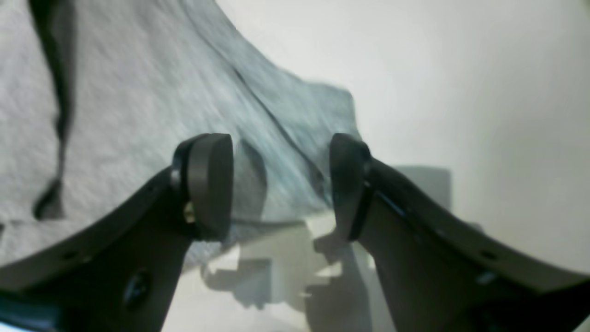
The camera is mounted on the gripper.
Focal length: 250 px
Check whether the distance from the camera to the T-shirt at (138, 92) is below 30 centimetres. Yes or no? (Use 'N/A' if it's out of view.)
yes
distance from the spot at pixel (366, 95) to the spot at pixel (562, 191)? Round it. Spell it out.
eleven centimetres
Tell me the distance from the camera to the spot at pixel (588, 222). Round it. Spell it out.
twelve centimetres
